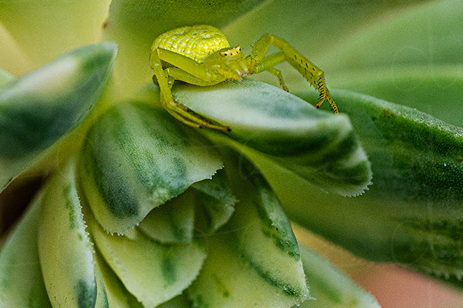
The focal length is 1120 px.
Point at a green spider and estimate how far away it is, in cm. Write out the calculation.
Position in the image: (221, 65)
Endpoints: (151, 64), (322, 72)
Size in pixels = √((322 − 151)² + (72 − 64)²) = 171 px
Actual size ≈ 1.2 cm
Distance = focal length × actual size / size in pixels = 1120 × 1.2 / 171 = 7.9 cm
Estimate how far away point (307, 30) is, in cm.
9.0
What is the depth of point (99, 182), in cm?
7.8
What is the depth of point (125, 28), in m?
0.08
